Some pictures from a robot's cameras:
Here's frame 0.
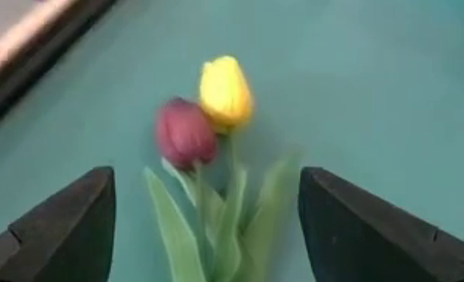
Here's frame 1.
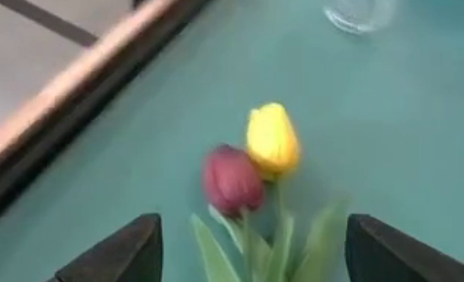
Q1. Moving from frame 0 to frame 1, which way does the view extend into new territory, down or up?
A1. up

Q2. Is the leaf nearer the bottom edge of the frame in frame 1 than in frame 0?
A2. yes

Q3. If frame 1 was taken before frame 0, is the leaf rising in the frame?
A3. yes

